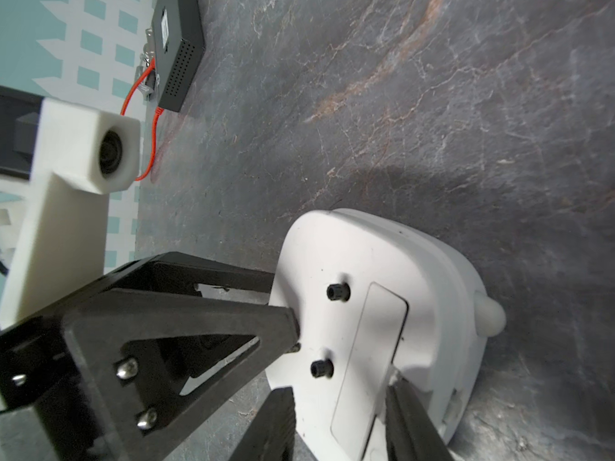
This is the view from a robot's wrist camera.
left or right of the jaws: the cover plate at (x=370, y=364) right
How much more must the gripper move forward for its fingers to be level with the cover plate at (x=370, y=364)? 1.6 centimeters
